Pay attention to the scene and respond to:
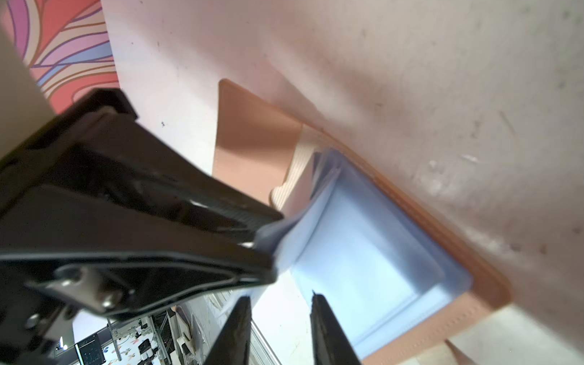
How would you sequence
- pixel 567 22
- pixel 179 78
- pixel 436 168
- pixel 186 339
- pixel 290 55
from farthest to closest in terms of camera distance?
1. pixel 186 339
2. pixel 179 78
3. pixel 290 55
4. pixel 436 168
5. pixel 567 22

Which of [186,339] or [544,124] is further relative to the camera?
[186,339]

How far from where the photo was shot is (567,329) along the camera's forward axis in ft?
0.268

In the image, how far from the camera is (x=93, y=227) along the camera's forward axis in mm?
76

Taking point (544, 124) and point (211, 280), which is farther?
point (211, 280)

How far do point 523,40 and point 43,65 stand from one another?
74.9cm

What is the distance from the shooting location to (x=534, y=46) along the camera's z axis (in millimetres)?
66

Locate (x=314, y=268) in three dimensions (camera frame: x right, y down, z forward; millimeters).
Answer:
(14, 49, 153)

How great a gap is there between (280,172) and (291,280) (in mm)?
90

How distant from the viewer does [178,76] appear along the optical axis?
252mm

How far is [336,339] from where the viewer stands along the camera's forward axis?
0.072 m

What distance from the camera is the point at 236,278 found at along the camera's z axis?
0.091 m

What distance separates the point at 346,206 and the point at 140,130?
0.100 metres

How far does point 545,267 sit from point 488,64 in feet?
0.204

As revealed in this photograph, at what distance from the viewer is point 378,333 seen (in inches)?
5.05

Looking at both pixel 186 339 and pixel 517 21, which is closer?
pixel 517 21

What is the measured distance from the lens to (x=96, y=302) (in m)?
0.098

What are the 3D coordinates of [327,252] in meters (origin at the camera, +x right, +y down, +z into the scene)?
(0.020, 0.037, 0.142)

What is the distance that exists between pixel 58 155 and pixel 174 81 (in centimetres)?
21.2

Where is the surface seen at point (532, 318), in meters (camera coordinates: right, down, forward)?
(0.082, 0.043, 0.087)

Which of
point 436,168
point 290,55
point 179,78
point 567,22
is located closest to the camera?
point 567,22

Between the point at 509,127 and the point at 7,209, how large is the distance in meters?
0.155

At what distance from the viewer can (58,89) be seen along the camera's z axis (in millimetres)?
516
